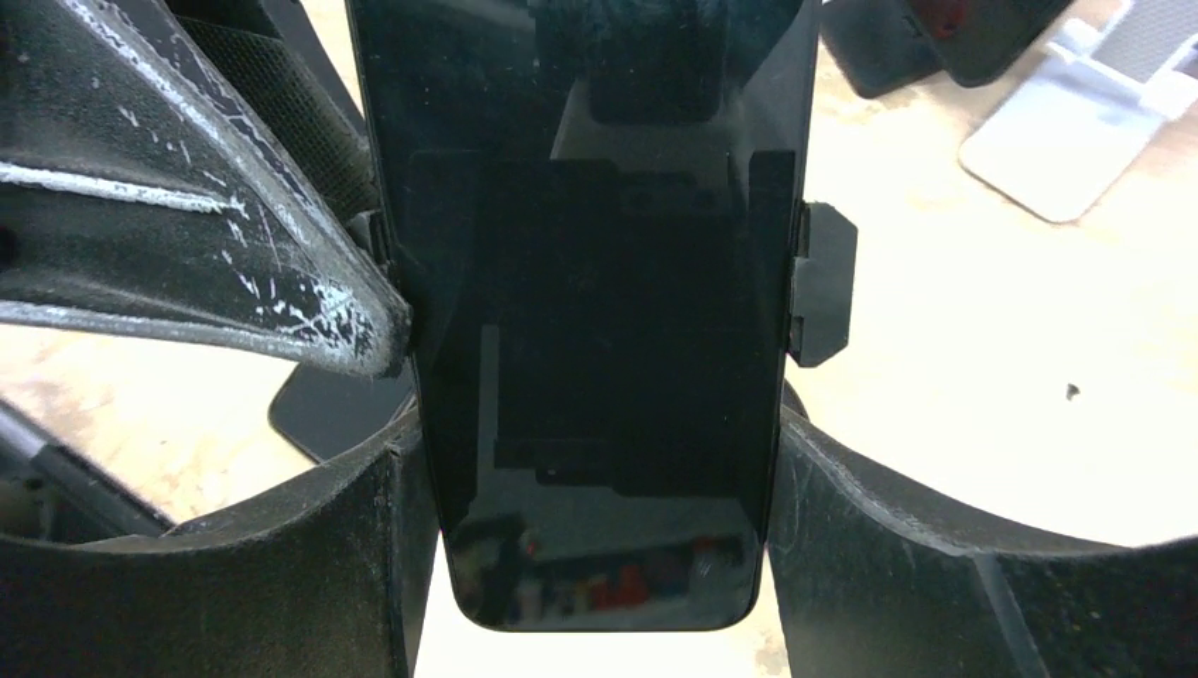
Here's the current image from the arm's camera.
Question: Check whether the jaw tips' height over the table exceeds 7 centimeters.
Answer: Yes

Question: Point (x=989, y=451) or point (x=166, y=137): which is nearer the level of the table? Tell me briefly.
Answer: It's point (x=989, y=451).

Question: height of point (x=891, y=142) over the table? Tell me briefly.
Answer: Its height is 0.0 centimeters.

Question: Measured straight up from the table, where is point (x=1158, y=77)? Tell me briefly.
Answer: Its height is 4.7 centimeters.

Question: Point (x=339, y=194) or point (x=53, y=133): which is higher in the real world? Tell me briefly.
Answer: It's point (x=53, y=133).

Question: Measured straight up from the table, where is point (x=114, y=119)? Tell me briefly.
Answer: It's 25.6 centimeters up.

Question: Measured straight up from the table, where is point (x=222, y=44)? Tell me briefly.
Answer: It's 23.7 centimeters up.

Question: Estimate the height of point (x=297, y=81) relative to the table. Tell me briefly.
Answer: It's 23.0 centimeters up.

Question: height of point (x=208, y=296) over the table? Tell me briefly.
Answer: Its height is 23.8 centimeters.

